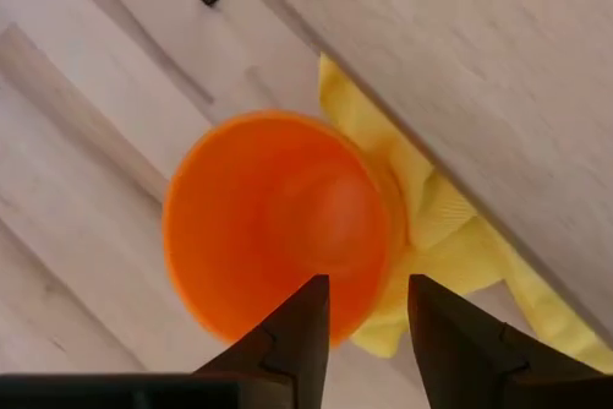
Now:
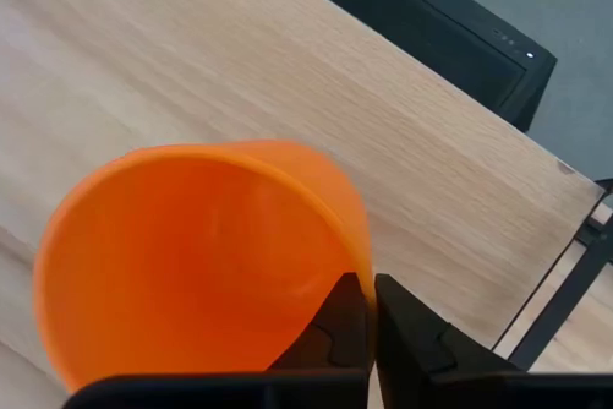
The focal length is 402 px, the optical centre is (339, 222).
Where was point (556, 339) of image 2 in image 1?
out of view
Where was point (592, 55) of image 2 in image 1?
out of view
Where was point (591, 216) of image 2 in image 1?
out of view
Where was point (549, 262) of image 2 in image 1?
out of view
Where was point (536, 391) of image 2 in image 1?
on the gripper
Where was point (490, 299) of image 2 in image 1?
out of view
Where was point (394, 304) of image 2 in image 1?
on the gripper
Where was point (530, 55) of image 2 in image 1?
out of view
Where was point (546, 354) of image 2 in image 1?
out of view
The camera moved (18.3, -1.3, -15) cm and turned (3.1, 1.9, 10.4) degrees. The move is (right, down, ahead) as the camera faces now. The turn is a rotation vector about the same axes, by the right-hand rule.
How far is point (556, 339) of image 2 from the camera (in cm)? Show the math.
Same point in image 1: out of view, so can't triangulate
Depth ≈ 36.4 cm
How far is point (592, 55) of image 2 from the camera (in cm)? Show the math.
Same point in image 1: out of view, so can't triangulate
Depth ≈ 114.4 cm
